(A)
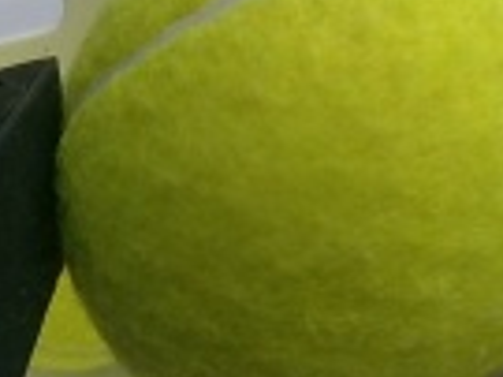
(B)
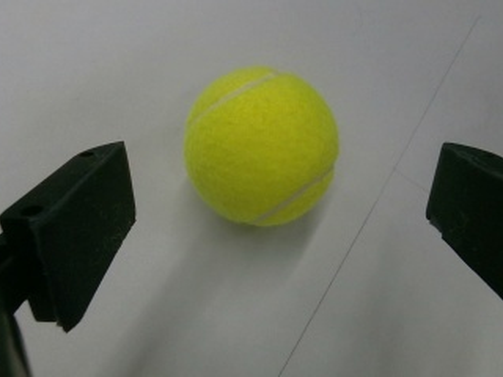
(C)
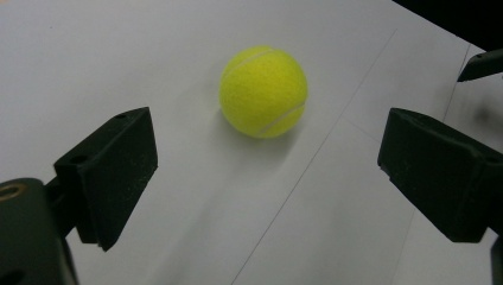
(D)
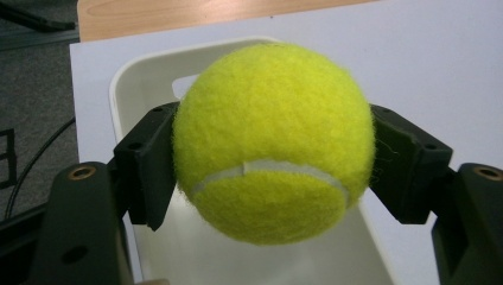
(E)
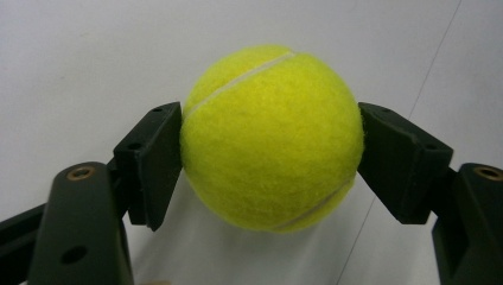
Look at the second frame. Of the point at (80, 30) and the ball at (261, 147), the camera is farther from the point at (80, 30).
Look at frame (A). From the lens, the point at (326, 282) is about eight centimetres away.
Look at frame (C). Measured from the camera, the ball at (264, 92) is sixteen centimetres away.
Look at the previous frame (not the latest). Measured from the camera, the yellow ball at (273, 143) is seven centimetres away.
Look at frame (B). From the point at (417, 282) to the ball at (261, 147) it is eleven centimetres.
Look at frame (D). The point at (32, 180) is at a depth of eighty-five centimetres.
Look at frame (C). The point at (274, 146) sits twenty-one centimetres from the camera.
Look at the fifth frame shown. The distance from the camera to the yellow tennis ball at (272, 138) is seven centimetres.
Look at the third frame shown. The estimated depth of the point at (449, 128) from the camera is eight centimetres.
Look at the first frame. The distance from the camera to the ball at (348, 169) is eight centimetres.
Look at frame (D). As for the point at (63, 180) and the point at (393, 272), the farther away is the point at (393, 272).
